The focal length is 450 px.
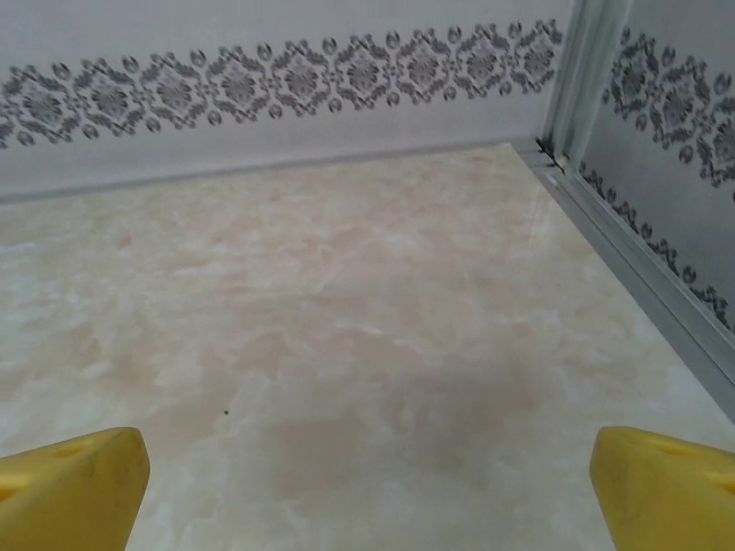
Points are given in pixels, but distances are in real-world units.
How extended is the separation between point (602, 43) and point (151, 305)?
46.1cm

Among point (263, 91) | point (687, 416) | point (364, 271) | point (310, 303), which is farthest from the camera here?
point (263, 91)

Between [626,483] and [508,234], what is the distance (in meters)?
0.299

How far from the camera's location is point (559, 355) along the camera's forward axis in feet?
0.913

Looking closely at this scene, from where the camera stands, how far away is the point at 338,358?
0.928ft

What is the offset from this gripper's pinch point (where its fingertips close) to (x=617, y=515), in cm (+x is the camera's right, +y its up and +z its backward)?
(4.7, -1.0, 0.8)

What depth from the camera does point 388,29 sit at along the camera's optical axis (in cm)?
41.6

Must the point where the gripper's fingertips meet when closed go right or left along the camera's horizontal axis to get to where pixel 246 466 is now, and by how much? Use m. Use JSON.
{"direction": "left", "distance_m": 0.064}

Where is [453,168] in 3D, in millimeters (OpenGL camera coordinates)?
(83, 109, -440)

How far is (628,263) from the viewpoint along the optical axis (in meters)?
0.353

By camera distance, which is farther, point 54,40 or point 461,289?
point 54,40

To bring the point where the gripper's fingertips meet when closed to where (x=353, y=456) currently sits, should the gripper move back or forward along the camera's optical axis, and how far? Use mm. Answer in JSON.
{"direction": "forward", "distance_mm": 143}

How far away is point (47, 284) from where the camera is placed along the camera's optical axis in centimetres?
34.2

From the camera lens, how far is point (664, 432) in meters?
0.240

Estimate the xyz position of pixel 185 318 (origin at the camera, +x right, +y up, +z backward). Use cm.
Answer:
(-12.6, -2.6, -31.1)

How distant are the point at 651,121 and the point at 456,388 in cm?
31.0

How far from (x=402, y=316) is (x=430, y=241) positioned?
83 mm

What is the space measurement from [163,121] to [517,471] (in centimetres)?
42.9

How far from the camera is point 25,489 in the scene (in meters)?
0.067

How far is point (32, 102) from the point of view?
0.409m

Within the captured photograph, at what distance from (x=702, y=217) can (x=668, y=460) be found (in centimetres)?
36.1

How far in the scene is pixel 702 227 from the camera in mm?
354

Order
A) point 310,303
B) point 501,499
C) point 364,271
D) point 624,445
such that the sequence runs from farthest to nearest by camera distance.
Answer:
1. point 364,271
2. point 310,303
3. point 501,499
4. point 624,445

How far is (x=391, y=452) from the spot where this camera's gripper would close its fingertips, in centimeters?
15.5

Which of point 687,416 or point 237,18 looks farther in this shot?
point 237,18

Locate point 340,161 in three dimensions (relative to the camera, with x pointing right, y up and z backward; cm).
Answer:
(-2.9, 12.8, -48.5)
